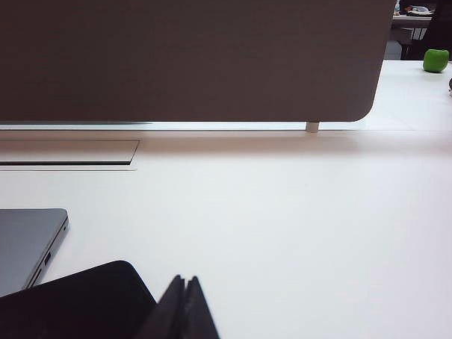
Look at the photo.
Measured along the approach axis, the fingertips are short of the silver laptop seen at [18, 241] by 6.7 inches.
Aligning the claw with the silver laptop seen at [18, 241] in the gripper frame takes 7.4 inches to the left and 6.2 inches down.
